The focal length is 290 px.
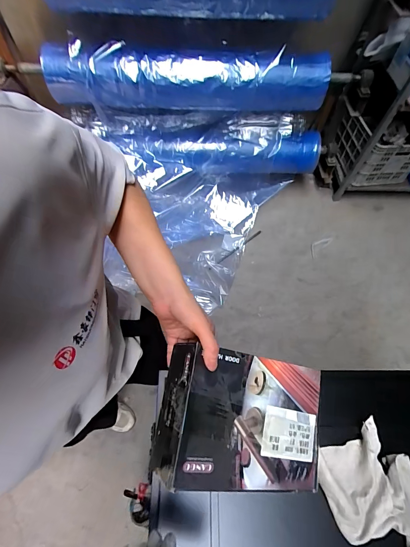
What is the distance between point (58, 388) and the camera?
287 mm

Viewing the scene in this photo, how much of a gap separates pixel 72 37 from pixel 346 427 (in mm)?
1566

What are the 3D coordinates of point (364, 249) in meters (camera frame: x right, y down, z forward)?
(0.895, -0.132, 1.658)

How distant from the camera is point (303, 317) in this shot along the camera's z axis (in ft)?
5.117

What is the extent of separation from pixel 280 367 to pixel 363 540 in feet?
0.951

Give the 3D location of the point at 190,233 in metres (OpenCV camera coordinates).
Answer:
(-0.081, -0.228, 1.687)

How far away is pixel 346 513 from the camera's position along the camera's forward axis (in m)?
0.444

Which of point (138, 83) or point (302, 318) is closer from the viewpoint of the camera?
point (138, 83)

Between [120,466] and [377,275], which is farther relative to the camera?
[377,275]

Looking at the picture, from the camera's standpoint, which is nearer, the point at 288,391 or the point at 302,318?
the point at 288,391

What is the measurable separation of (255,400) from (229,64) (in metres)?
1.333

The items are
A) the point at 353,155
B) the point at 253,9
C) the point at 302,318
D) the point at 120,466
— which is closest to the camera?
the point at 253,9

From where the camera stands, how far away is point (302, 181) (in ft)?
6.427

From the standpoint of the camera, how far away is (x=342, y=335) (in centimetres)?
149.8

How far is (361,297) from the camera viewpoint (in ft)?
5.226

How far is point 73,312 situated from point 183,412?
173 mm

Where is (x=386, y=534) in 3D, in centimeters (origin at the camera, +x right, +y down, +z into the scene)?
(27.7, 39.8, 45.0)

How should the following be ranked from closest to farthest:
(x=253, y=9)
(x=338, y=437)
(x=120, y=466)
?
(x=338, y=437)
(x=253, y=9)
(x=120, y=466)

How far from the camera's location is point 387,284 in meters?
1.607

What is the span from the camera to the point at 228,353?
38.0cm

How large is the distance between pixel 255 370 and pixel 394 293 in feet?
5.053

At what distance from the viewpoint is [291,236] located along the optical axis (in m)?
1.763

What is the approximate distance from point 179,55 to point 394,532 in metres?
1.562
